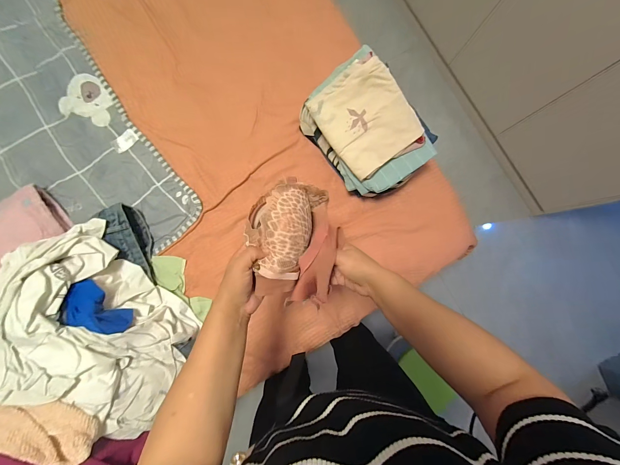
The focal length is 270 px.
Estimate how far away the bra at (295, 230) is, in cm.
41.7
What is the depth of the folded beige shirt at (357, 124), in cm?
64.7
